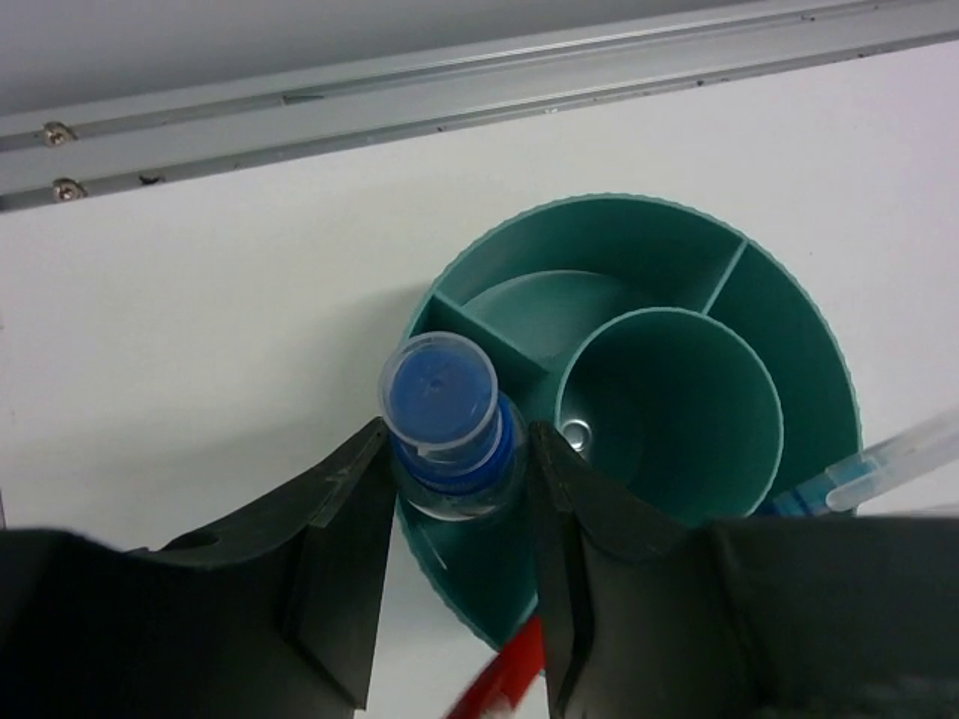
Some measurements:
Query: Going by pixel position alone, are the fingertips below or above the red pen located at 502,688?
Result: In the picture, the fingertips are above the red pen located at 502,688.
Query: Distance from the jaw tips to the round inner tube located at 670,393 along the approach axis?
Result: Something like 34 mm.
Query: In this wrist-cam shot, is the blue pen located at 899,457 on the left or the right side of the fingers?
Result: Right!
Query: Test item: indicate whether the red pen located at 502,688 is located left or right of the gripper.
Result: My answer: right.
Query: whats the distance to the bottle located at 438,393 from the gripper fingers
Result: The fingertips are 44 mm from the bottle located at 438,393.
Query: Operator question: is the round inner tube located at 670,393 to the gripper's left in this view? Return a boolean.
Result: False
